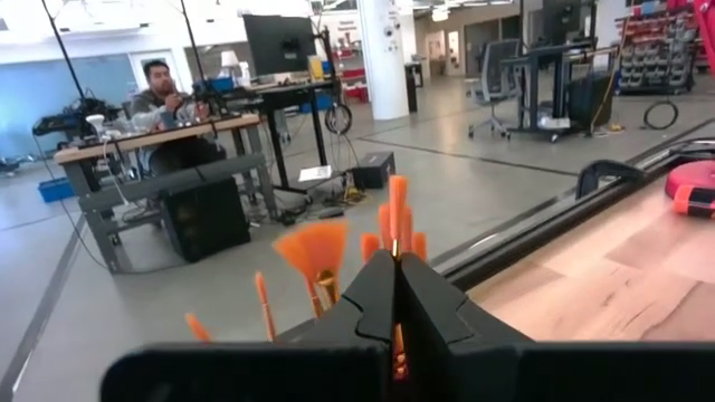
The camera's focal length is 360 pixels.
1. What distance is the spot at (50, 258) from the camera at?
(A) 1.1 metres
(B) 1.8 metres
(C) 2.7 metres
C
2. Between the spot at (258, 120) and the spot at (524, 108), how far is it?
(A) 3.0 metres
(B) 7.5 metres
(C) 4.8 metres
A
3. Looking at this photo, is the spot at (258, 120) or the spot at (524, 108) farther from where the picture was taken?
(A) the spot at (524, 108)
(B) the spot at (258, 120)
A
